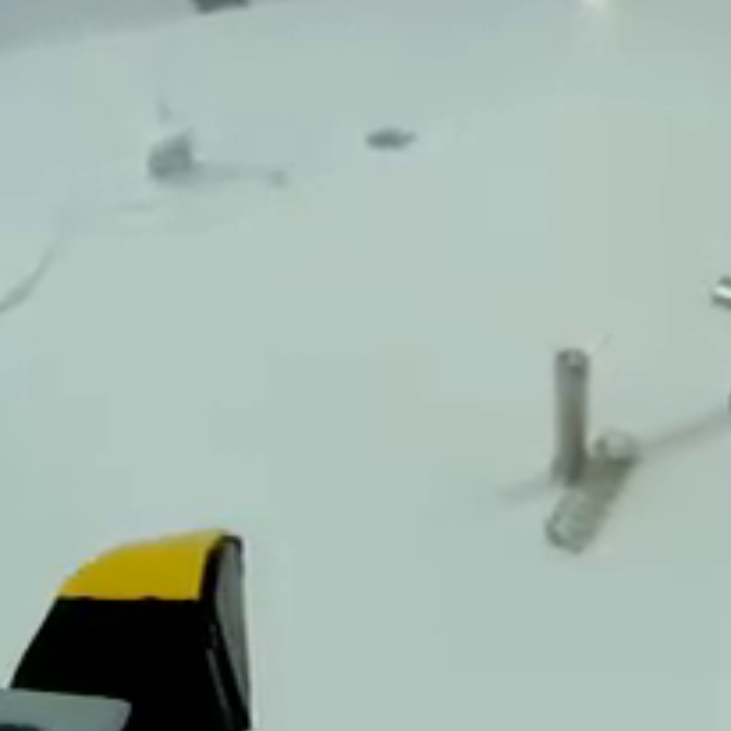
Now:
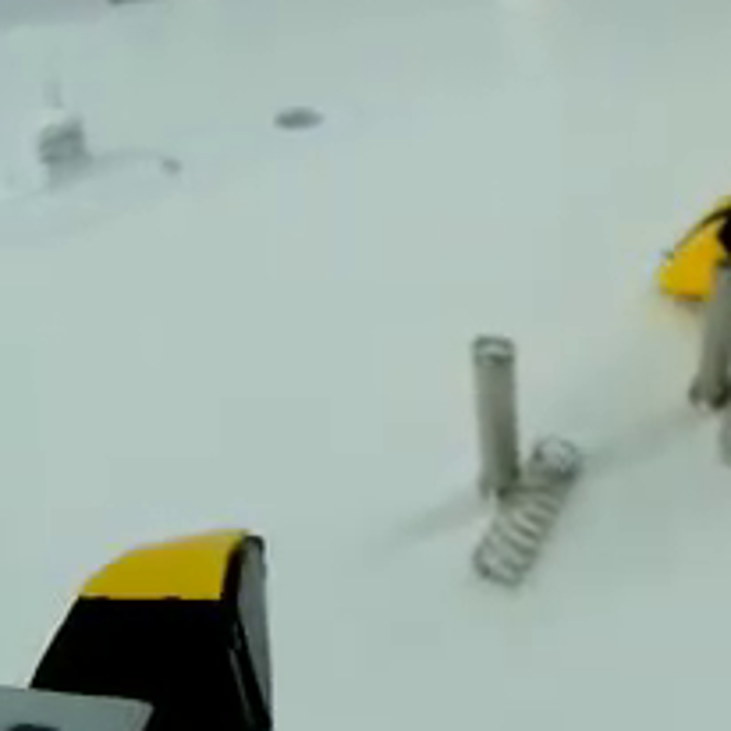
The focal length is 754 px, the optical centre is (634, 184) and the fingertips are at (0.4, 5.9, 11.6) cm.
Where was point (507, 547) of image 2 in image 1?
[575, 524]
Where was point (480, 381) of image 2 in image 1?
[560, 386]
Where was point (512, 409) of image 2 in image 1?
[584, 409]
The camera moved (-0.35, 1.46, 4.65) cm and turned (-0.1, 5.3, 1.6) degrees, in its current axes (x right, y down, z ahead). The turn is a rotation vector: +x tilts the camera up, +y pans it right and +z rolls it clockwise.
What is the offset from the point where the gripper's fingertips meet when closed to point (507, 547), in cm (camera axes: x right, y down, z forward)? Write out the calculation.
Match in image 1: (575, 524)
Lens distortion: too large to triangulate
Depth ≈ 19.8 cm
Right of the camera ≈ -3.7 cm
Down from the camera ≈ 10.5 cm
From the fingertips = (right, down, depth) - fingertips = (-3.7, 10.5, 19.8) - (0.4, 5.9, 11.6) = (-4.1, 4.6, 8.2) cm
Between the fingers? no
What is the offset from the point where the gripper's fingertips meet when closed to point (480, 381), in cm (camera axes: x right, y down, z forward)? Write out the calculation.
Match in image 1: (560, 386)
Lens distortion: too large to triangulate
Depth ≈ 19.7 cm
Right of the camera ≈ -4.2 cm
Down from the camera ≈ 5.4 cm
From the fingertips = (right, down, depth) - fingertips = (-4.2, 5.4, 19.7) - (0.4, 5.9, 11.6) = (-4.6, -0.5, 8.1) cm
Between the fingers? no
